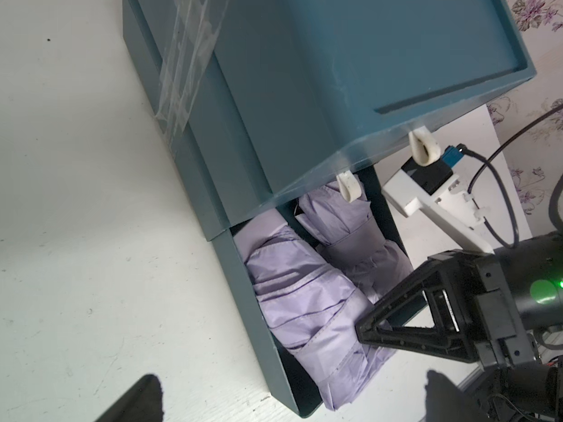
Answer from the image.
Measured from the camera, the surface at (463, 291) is 20.7 cm away.
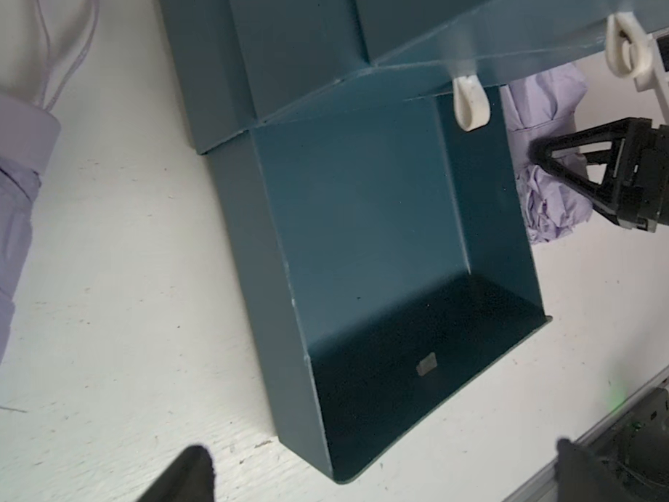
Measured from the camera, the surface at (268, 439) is 29.6 cm away.
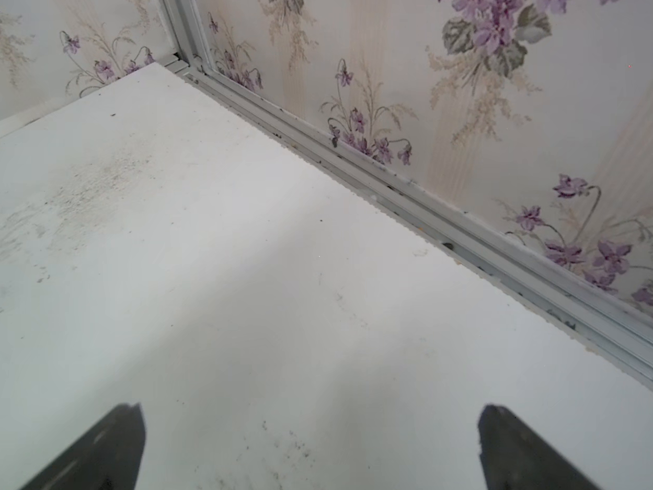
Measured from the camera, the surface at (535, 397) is 19.5 cm away.
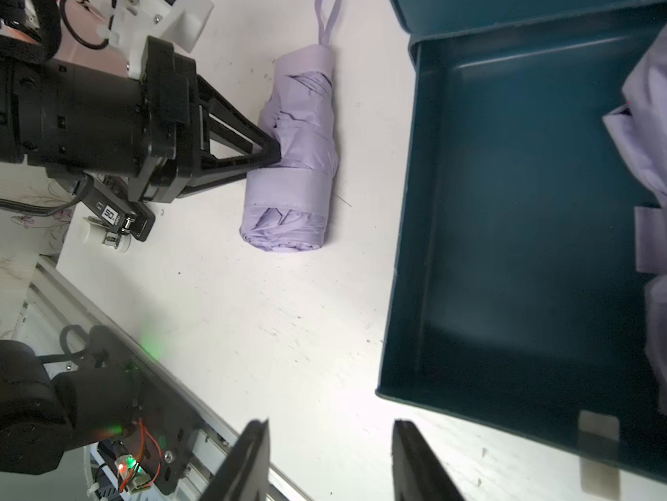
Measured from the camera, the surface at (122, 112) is 18.3 cm away.
